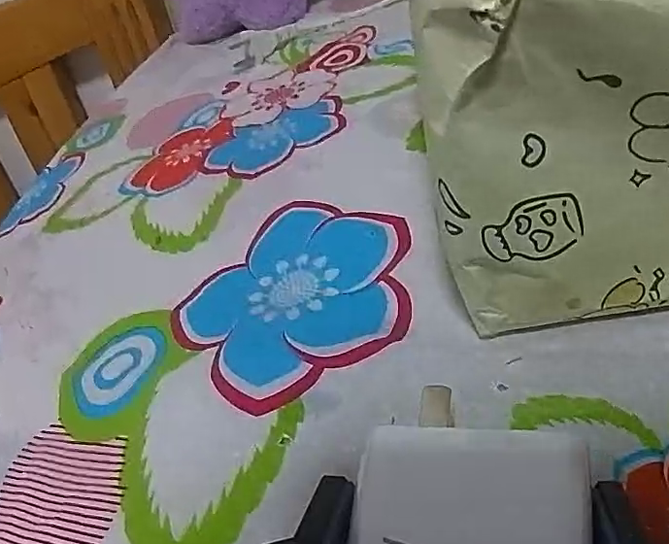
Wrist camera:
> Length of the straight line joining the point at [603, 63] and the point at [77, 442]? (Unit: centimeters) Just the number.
18.0
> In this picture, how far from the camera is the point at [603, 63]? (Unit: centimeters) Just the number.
10.1
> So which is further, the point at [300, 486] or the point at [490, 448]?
point at [300, 486]
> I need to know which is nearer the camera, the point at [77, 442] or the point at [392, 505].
point at [392, 505]
